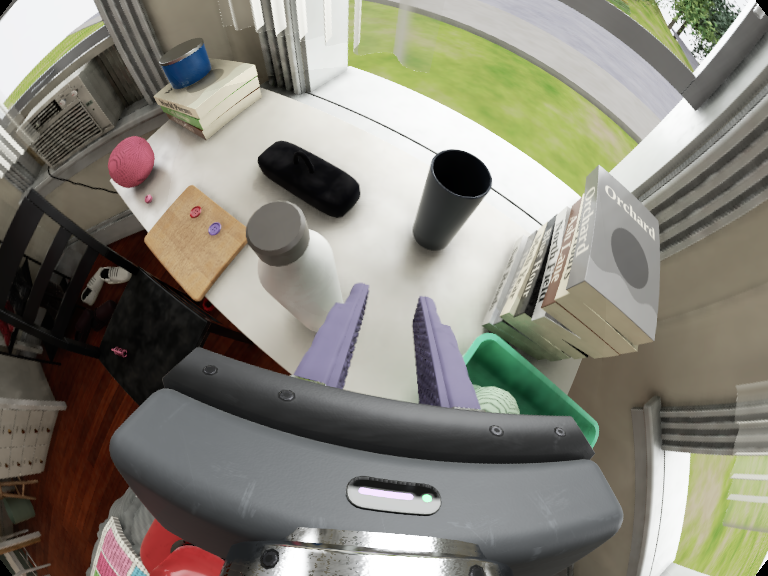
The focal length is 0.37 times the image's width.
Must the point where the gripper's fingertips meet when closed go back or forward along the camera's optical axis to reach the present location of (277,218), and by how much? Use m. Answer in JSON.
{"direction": "back", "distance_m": 0.027}

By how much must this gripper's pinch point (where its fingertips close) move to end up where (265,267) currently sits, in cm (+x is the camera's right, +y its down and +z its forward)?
(-10.2, -2.9, 0.8)

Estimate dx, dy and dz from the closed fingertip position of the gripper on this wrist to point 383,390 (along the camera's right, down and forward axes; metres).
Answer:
(-0.006, 0.143, 0.202)

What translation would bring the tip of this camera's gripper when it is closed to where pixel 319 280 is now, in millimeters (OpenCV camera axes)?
(-60, -19, 27)

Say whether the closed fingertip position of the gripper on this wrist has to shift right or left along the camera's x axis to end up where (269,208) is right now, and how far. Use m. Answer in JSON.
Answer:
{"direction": "left", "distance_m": 0.086}

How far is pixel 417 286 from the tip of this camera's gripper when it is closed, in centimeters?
25.9

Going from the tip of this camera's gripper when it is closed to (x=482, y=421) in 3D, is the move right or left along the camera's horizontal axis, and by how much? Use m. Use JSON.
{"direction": "right", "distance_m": 0.023}

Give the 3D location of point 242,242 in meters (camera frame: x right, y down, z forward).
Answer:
(-0.246, -0.079, 0.446)

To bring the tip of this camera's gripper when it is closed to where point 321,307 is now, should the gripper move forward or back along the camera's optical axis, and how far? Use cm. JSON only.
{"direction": "forward", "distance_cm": 7.8}

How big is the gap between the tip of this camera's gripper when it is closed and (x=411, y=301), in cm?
24.9

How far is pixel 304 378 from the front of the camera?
0.294 feet

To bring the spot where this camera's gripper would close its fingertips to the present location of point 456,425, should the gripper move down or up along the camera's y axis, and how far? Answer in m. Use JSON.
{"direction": "down", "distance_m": 0.025}

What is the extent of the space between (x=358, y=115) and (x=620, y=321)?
0.723 meters

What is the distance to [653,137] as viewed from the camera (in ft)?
1.074

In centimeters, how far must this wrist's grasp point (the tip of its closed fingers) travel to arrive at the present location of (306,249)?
7.6

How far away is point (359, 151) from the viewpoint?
1.760ft

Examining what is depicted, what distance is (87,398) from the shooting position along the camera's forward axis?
95.1cm

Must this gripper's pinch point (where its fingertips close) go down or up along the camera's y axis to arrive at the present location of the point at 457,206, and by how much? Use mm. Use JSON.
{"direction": "up", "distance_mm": 115}

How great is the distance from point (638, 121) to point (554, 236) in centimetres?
580.8

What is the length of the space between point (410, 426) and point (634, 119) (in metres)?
6.057
